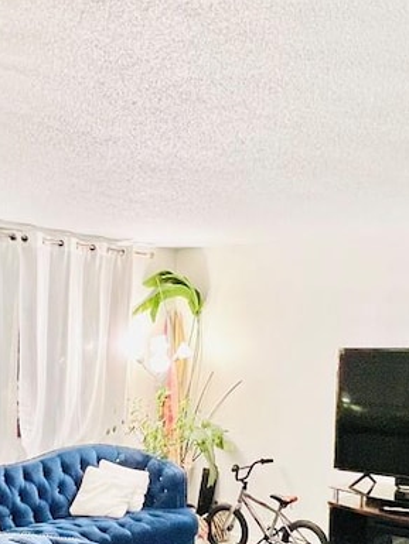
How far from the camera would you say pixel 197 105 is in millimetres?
2604

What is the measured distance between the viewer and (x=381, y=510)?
14.4 ft

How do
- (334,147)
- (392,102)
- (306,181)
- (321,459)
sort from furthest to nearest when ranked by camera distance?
(321,459), (306,181), (334,147), (392,102)

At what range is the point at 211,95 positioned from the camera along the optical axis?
99.2 inches

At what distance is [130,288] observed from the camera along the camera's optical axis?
5.91 metres

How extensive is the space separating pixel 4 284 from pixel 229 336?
1.94 meters

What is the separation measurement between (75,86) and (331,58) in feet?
2.62

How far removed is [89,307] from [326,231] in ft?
6.08

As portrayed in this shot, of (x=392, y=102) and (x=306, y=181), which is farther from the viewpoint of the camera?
(x=306, y=181)

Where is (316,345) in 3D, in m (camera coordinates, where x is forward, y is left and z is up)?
(5.41, -0.83, -0.57)

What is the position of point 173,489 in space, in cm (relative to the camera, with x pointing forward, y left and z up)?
(496, 22, -158)

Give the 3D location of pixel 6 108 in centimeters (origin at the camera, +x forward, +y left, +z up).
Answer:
(260, 71, 57)

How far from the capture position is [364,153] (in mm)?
3255

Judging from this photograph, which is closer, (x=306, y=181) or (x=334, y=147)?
(x=334, y=147)

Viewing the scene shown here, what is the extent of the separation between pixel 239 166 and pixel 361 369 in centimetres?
196

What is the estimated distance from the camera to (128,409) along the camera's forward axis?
5884 mm

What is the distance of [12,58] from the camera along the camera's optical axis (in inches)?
85.8

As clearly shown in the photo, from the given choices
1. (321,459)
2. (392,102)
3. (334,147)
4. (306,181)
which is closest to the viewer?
(392,102)

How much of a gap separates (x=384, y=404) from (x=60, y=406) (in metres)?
2.32

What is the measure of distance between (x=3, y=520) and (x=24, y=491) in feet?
1.05

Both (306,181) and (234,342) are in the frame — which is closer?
(306,181)

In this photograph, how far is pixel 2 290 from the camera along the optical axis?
16.2ft

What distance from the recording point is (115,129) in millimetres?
2850
